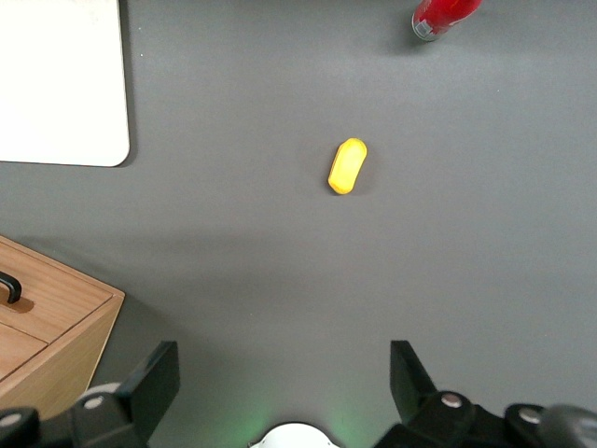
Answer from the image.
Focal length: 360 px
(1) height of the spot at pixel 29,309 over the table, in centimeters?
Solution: 11.8 cm
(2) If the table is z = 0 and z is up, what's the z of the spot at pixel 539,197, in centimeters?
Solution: 0.0 cm
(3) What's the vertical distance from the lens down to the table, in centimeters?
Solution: 56.1 cm
